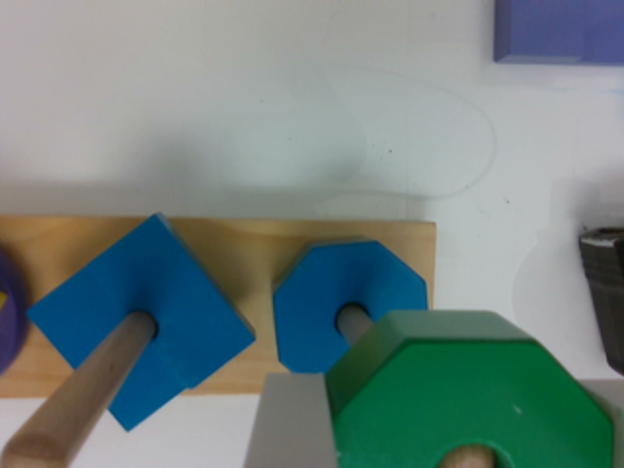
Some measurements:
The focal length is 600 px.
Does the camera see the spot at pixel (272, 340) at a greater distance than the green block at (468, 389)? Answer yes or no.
yes

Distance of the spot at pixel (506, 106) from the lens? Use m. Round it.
around 0.32 m

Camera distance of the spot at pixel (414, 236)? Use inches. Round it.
around 12 in

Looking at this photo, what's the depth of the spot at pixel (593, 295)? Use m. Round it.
around 0.32 m

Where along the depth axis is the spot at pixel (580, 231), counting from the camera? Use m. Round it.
around 0.32 m

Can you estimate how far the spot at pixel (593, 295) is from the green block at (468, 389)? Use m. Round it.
around 0.24 m

